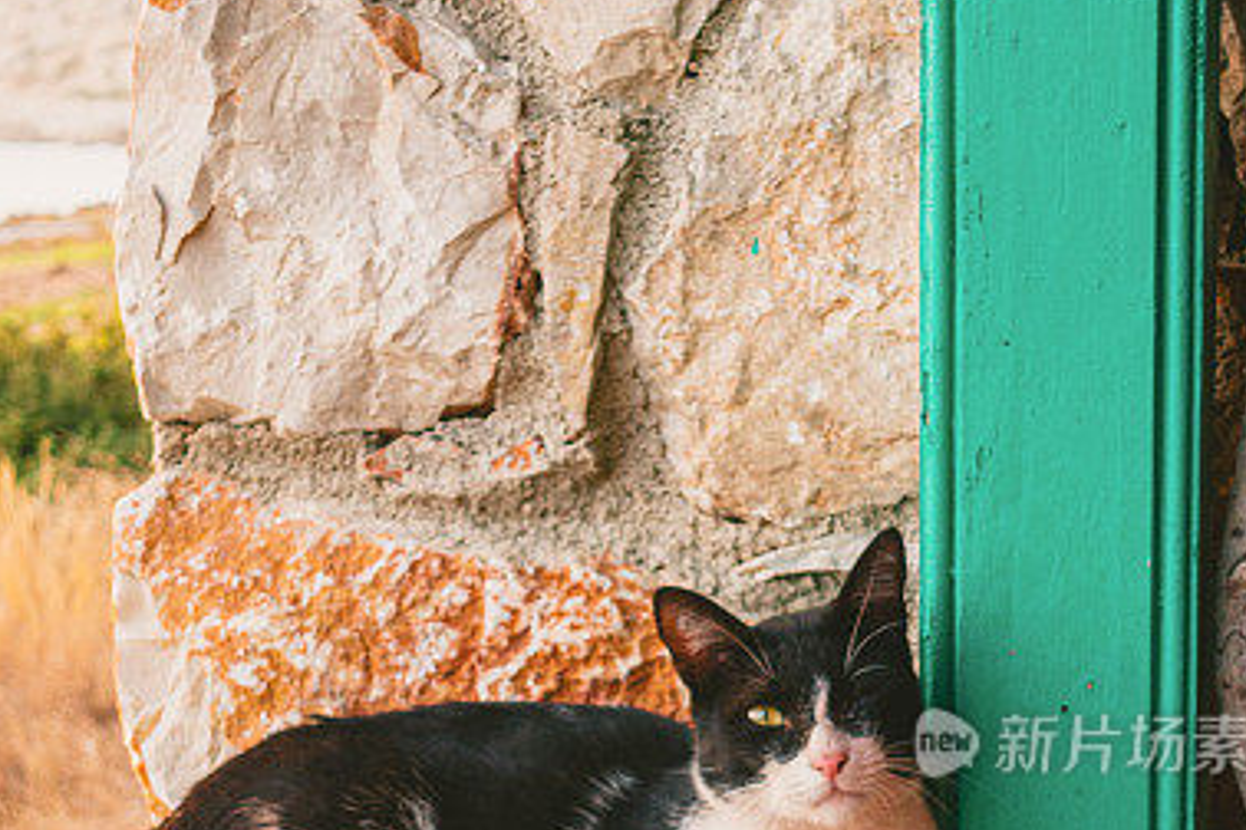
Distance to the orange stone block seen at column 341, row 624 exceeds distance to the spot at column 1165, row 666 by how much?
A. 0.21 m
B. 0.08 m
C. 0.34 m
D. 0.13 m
A.
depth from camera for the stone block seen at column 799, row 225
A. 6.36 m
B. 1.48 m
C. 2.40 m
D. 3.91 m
B.
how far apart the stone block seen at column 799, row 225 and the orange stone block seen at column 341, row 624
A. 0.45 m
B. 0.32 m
B.
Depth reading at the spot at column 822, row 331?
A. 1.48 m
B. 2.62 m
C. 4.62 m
A.
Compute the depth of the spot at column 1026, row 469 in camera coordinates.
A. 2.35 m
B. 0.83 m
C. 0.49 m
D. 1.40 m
D.
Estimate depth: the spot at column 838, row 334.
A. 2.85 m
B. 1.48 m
B.
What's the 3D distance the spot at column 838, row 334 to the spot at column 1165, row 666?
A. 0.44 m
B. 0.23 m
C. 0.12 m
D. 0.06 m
B.
